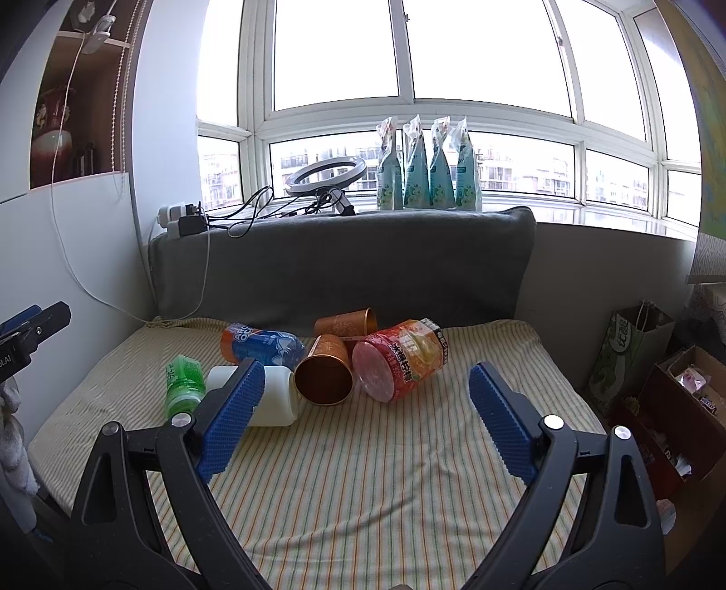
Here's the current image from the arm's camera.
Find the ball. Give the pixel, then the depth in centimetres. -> not in frame
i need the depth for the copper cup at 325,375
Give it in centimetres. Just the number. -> 33.3
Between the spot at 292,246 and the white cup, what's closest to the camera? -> white cup
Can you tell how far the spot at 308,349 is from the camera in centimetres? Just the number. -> 44.1
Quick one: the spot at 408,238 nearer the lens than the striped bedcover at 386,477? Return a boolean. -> false
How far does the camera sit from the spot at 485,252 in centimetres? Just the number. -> 45.6
